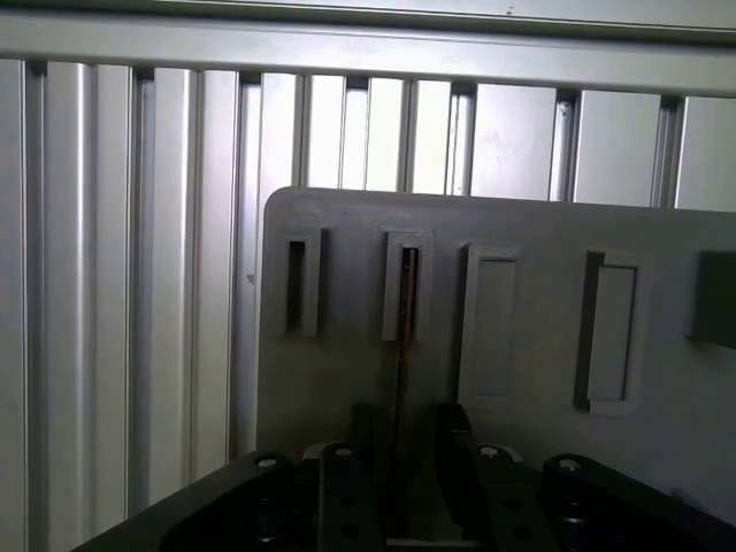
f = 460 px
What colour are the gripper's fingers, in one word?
Black
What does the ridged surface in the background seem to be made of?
It seems to be made of silvery metal, probably aluminium.
Is the separation between pixel <554, 97> and the camera under 4 inches? (Y/N)
N
Camera-to-grey holder plate located at <529, 224> range? Write numbers in words.
six inches
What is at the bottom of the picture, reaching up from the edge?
a robot gripper
Estimate the distance from the camera to the point located at <406, 311>. Write numbers in words.
six inches
From the camera, how far is pixel <261, 398>? Write numbers in words.
seven inches
